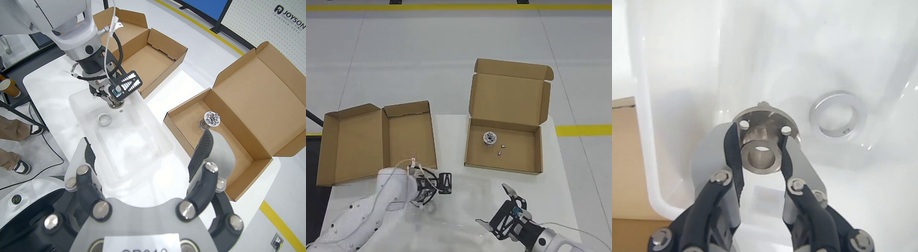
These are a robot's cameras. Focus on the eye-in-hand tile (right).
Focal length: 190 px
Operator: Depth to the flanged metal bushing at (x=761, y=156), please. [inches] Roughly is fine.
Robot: 5 inches or so.
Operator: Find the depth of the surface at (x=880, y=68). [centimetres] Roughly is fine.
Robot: That's 17 centimetres.
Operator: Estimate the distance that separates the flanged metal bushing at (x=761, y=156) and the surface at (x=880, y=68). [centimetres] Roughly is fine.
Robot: I'd say 13 centimetres.
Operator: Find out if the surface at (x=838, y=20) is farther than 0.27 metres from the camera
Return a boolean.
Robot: False
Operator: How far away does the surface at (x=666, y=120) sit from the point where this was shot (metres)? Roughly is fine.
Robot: About 0.11 metres.
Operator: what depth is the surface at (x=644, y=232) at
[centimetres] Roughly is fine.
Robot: 25 centimetres or so.
